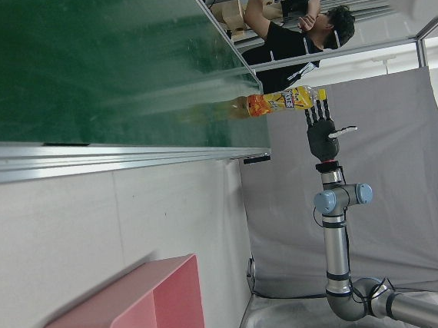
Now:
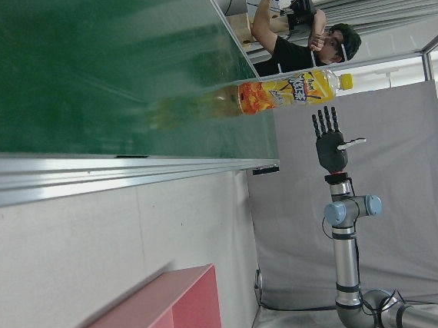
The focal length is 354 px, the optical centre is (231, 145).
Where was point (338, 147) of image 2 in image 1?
[329, 136]
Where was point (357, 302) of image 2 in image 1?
[347, 290]
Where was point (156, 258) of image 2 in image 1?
[136, 248]
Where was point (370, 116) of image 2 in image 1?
[363, 103]
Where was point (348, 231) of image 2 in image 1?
[338, 220]
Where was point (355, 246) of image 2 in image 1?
[345, 234]
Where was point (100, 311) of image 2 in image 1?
[72, 303]
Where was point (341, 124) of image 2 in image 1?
[334, 112]
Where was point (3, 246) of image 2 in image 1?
out of view
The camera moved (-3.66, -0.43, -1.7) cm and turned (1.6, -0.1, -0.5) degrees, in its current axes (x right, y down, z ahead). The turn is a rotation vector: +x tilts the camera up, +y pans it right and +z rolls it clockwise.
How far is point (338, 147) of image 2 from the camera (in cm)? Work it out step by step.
In image 1: (329, 136)
Lens distortion: small
Corrected for the turn = (329, 136) rotated by (-1.6, 0.1, 0.5) degrees = (330, 147)
Parallax in x = 330 - 338 = -8 px, too small to triangulate
Depth: about 137.8 cm
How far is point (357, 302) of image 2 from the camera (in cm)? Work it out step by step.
In image 1: (347, 290)
Lens distortion: small
Corrected for the turn = (347, 290) rotated by (-1.6, 0.1, 0.5) degrees = (348, 303)
Parallax in x = 348 - 357 = -9 px, too small to triangulate
Depth: about 124.6 cm
